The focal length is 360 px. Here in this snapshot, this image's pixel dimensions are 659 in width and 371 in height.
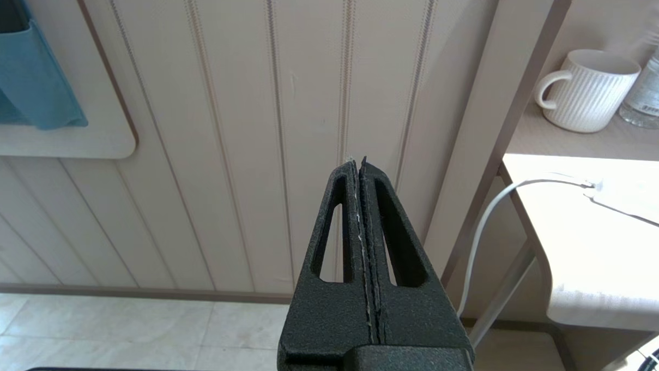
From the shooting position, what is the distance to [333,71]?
1.743 ft

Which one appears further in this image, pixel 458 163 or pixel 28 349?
pixel 28 349

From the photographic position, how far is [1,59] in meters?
0.486

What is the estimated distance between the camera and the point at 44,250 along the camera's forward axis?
0.885 metres

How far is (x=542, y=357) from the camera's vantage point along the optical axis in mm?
991

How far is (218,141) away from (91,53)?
224 millimetres

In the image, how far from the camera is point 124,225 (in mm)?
805

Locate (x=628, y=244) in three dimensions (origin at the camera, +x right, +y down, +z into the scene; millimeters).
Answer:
(333, 65, 393)

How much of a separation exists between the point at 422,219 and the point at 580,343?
2.045ft

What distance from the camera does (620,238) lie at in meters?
0.399

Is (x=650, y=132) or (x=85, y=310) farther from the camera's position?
(x=85, y=310)

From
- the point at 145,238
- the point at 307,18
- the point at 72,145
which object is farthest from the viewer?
the point at 145,238

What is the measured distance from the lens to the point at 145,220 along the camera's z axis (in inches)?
31.13

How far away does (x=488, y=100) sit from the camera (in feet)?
1.540

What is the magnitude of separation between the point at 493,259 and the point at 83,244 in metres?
0.998

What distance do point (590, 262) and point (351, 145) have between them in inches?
14.80

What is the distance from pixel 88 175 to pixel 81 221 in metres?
0.169

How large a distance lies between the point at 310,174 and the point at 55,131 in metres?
0.454

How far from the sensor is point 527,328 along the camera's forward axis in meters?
1.036

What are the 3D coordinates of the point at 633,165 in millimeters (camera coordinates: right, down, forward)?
(419, -28, 488)

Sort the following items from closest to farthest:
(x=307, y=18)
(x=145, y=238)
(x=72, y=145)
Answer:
(x=307, y=18) < (x=72, y=145) < (x=145, y=238)

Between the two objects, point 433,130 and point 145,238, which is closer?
point 433,130

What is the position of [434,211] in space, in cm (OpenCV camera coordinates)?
(21.4, 5.4, 73.2)
